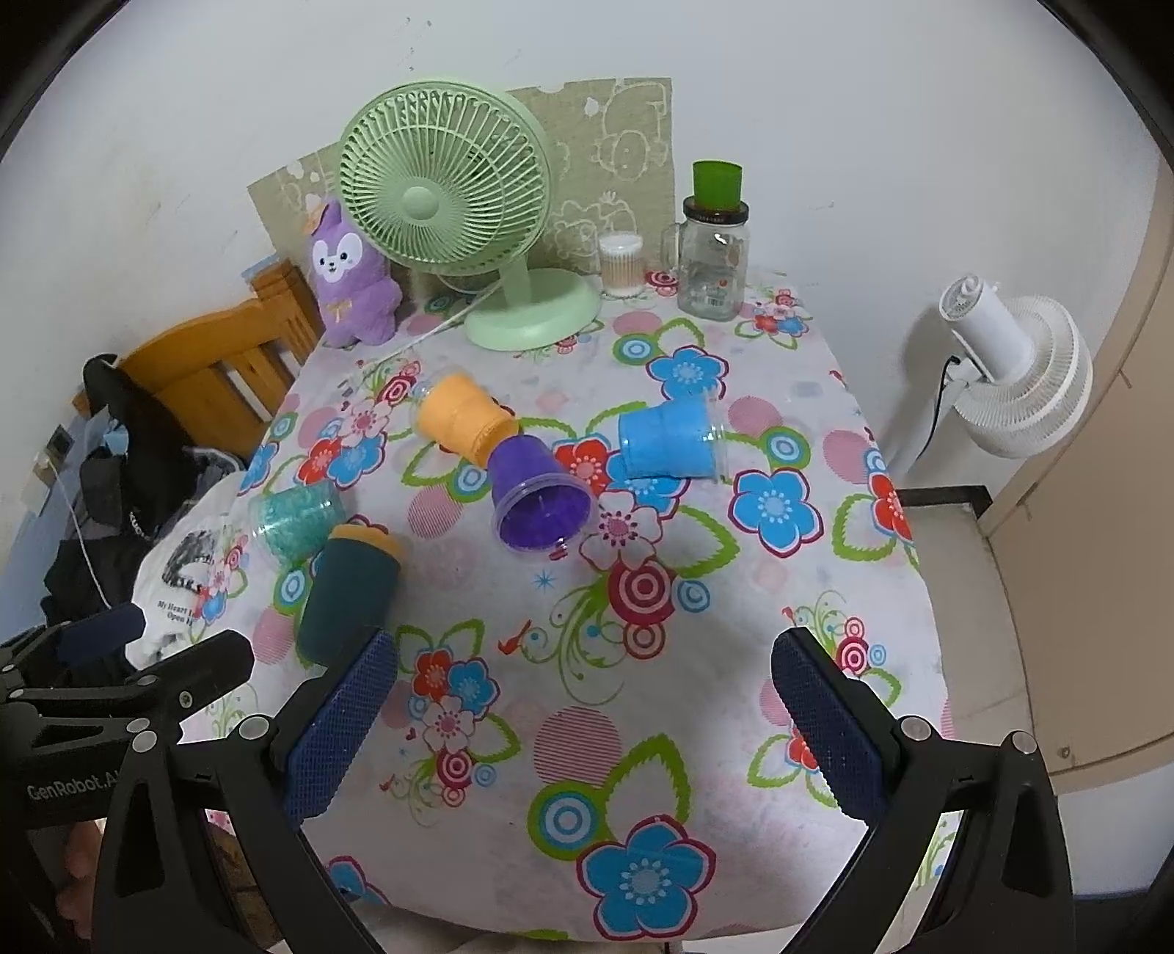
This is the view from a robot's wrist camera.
Query: If someone blew on the purple plush toy from the side facing away from the middle of the photo, which way would it drift in the image, left or right?
Result: right
Query: If the blue cup at (679, 439) were spun around to face directly toward the purple plush toy, which side of the picture would it be facing, left or right?
Result: left
Query: Seen by the camera, which item is not farther right, the orange cup at (462, 419) or the green lid?
Result: the orange cup
Query: Would a gripper moving from the orange cup at (462, 419) to the green lid need to go leftward in the frame?
Result: no
Query: Someone says the blue cup at (679, 439) is farther from the camera than the purple plush toy. Are they right?
Result: no
